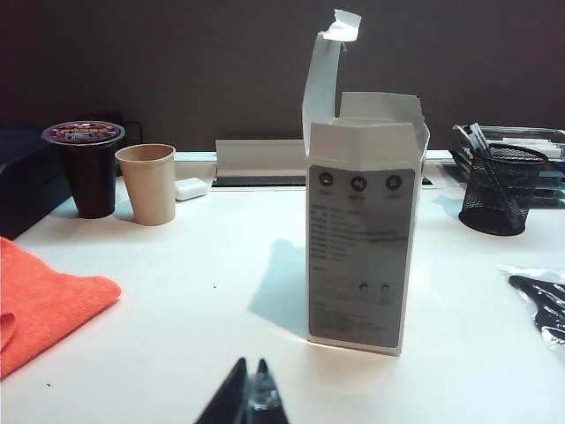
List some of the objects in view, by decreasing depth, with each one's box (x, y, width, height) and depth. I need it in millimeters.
black mesh pen holder: [459, 144, 88, 92]; 505 mm
beige paper cup: [115, 144, 61, 82]; 493 mm
black sealed cup: [42, 121, 82, 98]; 489 mm
red cloth: [0, 238, 121, 140]; 367 mm
white cardboard box: [303, 11, 126, 344]; 259 mm

